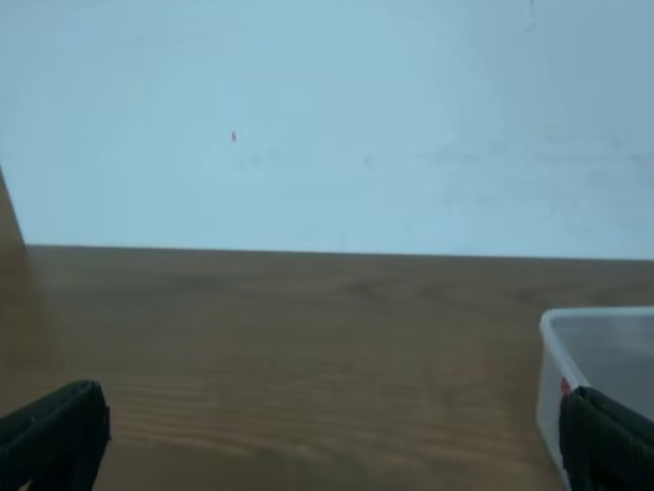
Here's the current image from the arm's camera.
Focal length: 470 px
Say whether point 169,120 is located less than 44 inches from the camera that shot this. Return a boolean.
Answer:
true
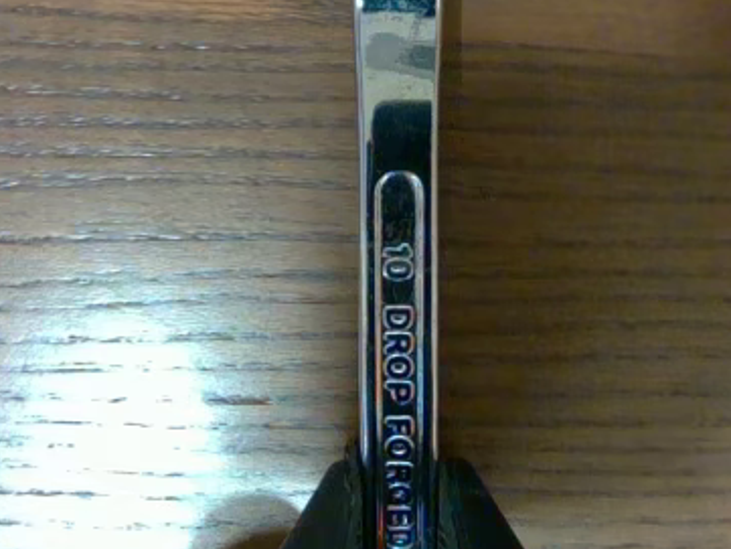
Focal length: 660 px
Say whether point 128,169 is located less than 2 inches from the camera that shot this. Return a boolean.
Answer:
false
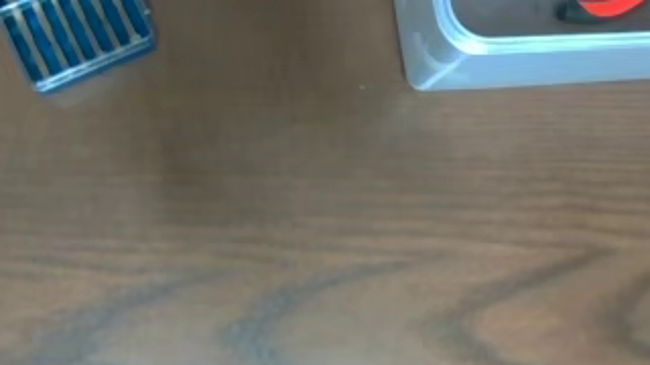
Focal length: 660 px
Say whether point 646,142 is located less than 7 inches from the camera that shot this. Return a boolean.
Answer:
false
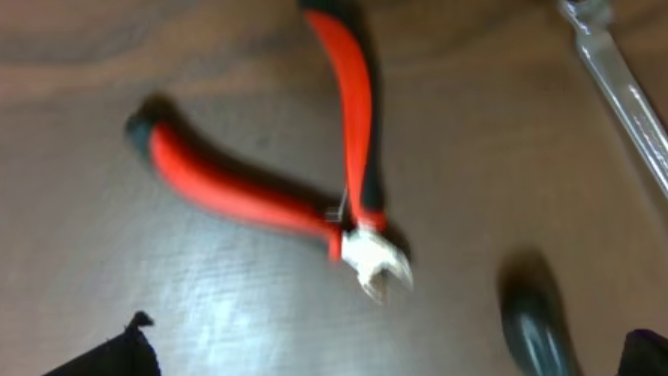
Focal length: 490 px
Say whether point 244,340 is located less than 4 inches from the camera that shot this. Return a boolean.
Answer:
false
